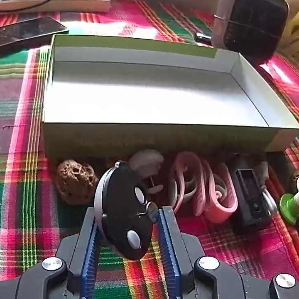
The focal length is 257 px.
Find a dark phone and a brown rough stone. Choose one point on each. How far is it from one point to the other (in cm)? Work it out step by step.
Dark phone: pixel (8, 36), depth ≈ 29.1 cm
Brown rough stone: pixel (75, 182), depth ≈ 14.8 cm
Difference in the image plane ≈ 21.2 cm
Depth difference = 29.1 - 14.8 = 14.3 cm
Distance = √(difference in the image plane² + depth difference²) = √(21.2² + 14.3²) = 25.6 cm
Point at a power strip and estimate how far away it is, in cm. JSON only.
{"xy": [83, 4], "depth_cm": 40.9}
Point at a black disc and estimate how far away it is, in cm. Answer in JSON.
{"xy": [124, 214], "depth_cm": 11.0}
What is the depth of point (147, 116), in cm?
23.6
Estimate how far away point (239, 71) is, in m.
0.31
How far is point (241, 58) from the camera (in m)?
0.30
